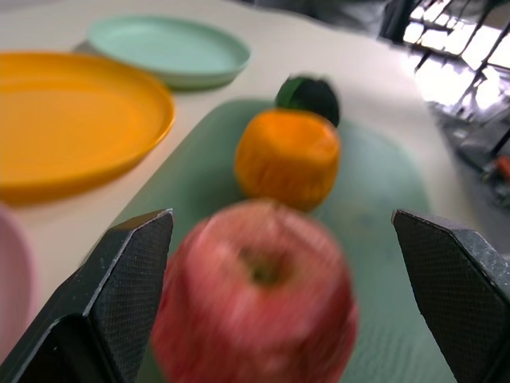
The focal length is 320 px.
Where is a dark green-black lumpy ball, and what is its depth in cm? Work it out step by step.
Position in the image: (304, 93)
Edge pixels: (281, 87), (340, 106)
Apparent span = √((340 − 281)² + (106 − 87)²) = 62 px
Actual span ≈ 5.7 cm
Distance from the camera = focal length × actual span ÷ apparent span = 320 × 5.7 ÷ 62 = 29.4 cm
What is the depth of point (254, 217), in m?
0.12
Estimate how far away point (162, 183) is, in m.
0.23
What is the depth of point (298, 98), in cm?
27.7
